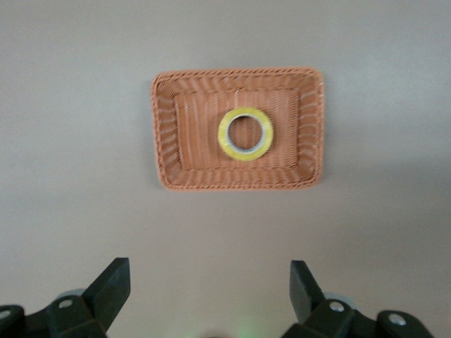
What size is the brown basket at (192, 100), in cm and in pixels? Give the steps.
Real size ≈ 34.4 cm
Edge pixels: (154, 131), (323, 127)
Size in the image = √((323 - 154)² + (131 - 127)²) = 169 px
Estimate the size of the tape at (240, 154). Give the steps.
Real size ≈ 11.4 cm
Edge pixels: (218, 134), (273, 134)
Size in the image = 273 - 218 = 55 px
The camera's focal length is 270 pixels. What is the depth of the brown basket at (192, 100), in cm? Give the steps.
Distance = focal length × real size / size in the image = 270 × 34.4 / 169 = 55.0 cm
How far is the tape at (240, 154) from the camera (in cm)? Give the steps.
Distance = focal length × real size / size in the image = 270 × 11.4 / 55 = 56.0 cm
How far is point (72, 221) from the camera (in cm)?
67.8
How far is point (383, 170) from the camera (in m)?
0.625
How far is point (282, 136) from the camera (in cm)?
61.3
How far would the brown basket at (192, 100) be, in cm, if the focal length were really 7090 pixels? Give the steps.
Distance = focal length × real size / size in the image = 7090 × 34.4 / 169 = 1443.2 cm
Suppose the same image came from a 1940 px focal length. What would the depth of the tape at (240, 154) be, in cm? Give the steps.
Distance = focal length × real size / size in the image = 1940 × 11.4 / 55 = 402.1 cm
